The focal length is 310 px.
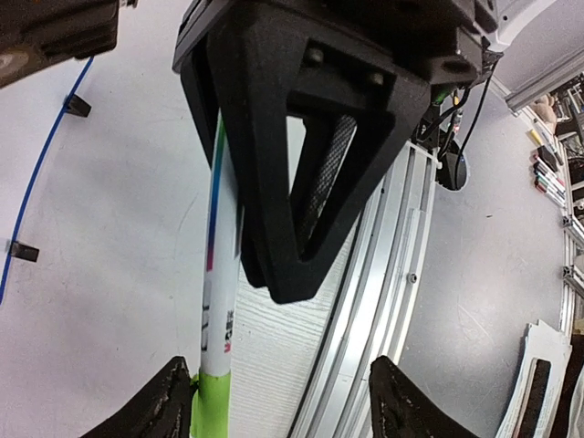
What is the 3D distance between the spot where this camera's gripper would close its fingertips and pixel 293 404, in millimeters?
219

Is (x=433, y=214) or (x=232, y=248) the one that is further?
(x=433, y=214)

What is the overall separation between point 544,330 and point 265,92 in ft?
2.028

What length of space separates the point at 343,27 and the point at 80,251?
28.1cm

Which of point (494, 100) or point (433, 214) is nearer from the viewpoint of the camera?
point (433, 214)

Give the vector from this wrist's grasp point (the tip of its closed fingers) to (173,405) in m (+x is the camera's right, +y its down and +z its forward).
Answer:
(-0.032, 0.004, -0.019)

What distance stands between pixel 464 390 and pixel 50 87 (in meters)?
0.631

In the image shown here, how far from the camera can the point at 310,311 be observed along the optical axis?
29.5 centimetres

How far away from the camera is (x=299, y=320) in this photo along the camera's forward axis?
290mm

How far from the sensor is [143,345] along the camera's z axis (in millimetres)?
240

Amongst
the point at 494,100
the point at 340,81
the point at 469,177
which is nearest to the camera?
the point at 340,81

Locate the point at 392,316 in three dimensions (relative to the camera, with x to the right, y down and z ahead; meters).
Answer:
(0.116, 0.110, 0.307)

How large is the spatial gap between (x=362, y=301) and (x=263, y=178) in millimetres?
267

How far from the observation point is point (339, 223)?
89mm

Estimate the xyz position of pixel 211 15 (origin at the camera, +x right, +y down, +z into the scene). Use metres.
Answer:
(-0.018, -0.050, 0.066)

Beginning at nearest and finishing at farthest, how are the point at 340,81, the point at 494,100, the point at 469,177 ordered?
the point at 340,81 < the point at 469,177 < the point at 494,100

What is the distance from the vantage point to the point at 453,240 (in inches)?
14.35

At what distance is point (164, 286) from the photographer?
26.1 cm

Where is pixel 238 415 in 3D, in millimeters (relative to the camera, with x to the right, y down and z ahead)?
(-43, 190, 248)

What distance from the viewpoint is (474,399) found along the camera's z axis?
319 millimetres

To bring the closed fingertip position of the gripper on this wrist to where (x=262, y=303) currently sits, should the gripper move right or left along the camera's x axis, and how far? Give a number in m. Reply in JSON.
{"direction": "left", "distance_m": 0.021}

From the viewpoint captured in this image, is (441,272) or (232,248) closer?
(232,248)

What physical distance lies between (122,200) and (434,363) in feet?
1.265

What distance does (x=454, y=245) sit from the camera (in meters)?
0.363

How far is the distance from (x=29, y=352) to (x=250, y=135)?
30.4cm

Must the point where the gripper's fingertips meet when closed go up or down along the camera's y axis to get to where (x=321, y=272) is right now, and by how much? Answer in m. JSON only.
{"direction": "up", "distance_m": 0.034}

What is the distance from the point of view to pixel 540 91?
1.491 feet
